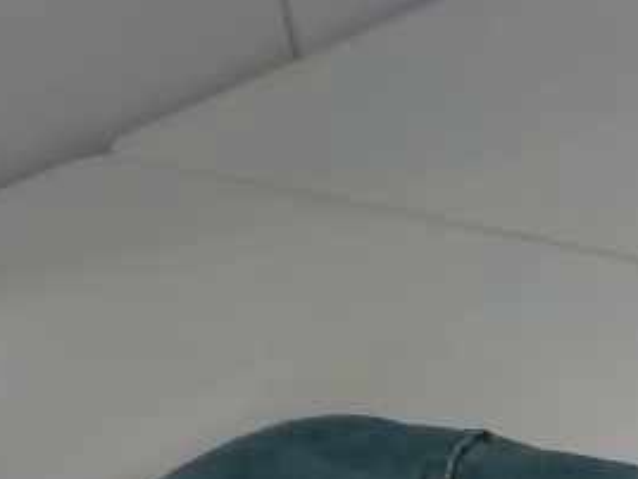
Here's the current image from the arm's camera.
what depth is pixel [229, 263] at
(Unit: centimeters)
around 75.5 centimeters
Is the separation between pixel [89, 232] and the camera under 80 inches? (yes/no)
yes
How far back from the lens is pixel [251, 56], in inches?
around 42.3 inches
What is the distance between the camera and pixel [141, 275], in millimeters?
around 768 millimeters
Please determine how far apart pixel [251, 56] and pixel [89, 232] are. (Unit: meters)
around 0.273 meters
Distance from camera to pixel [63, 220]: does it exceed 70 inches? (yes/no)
no
